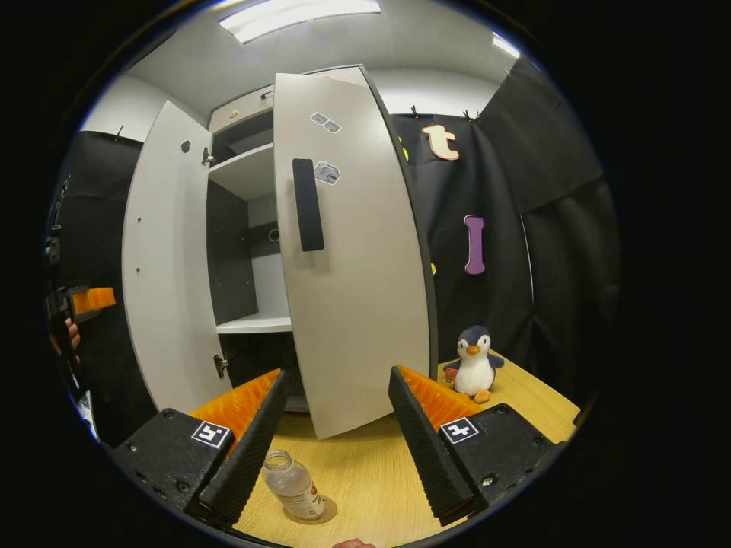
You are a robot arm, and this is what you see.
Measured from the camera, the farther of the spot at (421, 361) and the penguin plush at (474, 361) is the penguin plush at (474, 361).
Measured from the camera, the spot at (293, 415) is 0.493 meters away.
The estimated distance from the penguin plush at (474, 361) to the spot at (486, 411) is 0.506 meters.
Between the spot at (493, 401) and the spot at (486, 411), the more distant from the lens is the spot at (493, 401).
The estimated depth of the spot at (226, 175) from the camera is 0.520 meters.
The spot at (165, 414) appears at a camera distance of 0.048 meters.
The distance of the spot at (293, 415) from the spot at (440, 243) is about 0.865 meters.
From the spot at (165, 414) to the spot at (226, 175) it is 0.697 meters.
